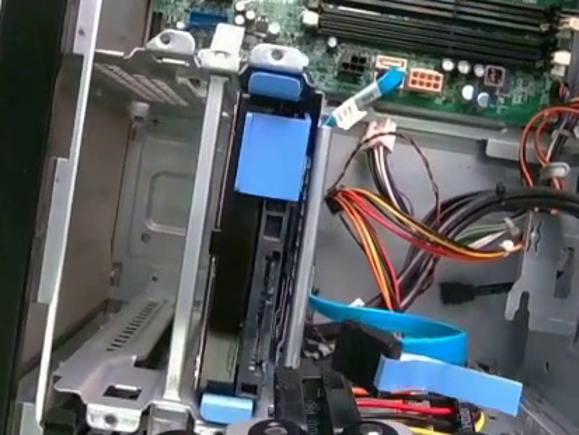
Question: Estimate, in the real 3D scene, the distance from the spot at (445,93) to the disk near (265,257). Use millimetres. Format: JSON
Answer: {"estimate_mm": 187}

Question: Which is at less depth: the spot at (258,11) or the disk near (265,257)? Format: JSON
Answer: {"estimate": "disk near (265,257)"}

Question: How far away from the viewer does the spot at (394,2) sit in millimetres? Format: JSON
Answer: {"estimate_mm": 309}

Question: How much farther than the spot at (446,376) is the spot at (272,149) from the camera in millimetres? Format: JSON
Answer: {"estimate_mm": 43}

